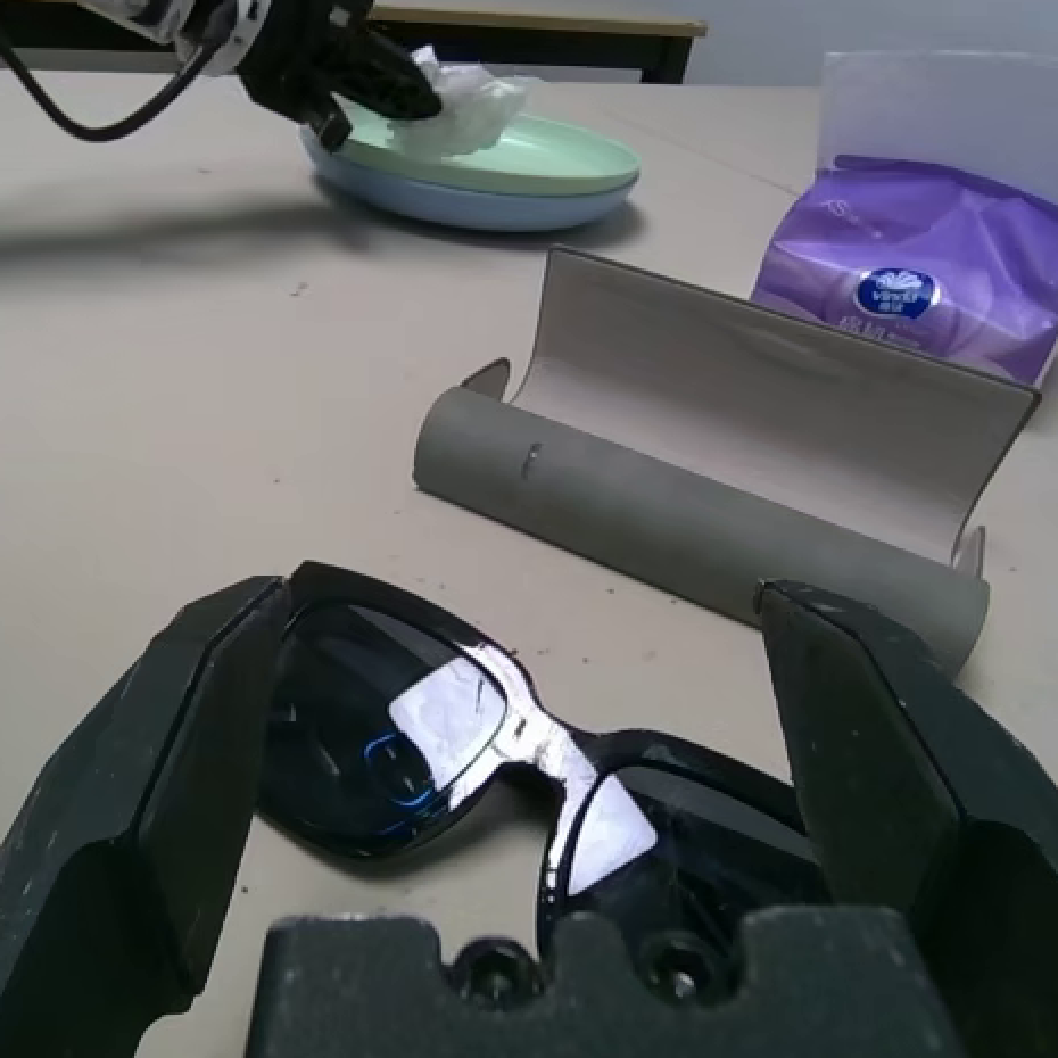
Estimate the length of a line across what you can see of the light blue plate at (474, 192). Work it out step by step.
Physical size ≈ 15.0 cm
Edges: (316, 171), (607, 211)
Size in pixels = √((607 - 316)² + (211 - 171)²) = 294 px
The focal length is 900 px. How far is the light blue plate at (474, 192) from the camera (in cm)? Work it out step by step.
Depth = focal length · physical size / size in pixels = 900 · 15.0 / 294 = 45.9 cm
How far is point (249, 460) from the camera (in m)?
0.260
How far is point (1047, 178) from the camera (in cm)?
33.4
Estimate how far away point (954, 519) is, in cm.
27.1
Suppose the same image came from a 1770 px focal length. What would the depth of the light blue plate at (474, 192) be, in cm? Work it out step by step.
Depth = focal length · physical size / size in pixels = 1770 · 15.0 / 294 = 90.3 cm
